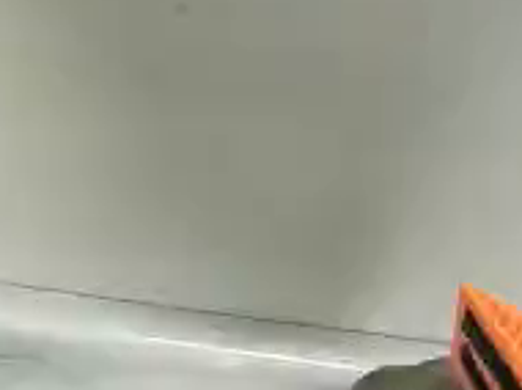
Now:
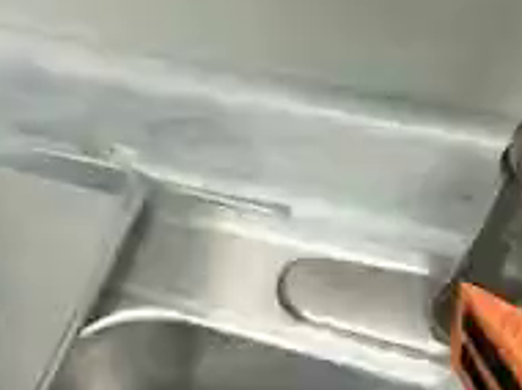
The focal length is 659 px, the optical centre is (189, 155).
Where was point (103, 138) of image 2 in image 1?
out of view
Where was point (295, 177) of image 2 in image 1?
out of view
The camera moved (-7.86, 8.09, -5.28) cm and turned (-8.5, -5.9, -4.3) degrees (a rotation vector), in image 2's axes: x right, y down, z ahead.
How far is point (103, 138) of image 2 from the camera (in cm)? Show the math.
In image 1: out of view, so can't triangulate
Depth by eye ~ 54.3 cm
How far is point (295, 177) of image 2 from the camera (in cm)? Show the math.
In image 1: out of view, so can't triangulate
Depth by eye ~ 50.5 cm
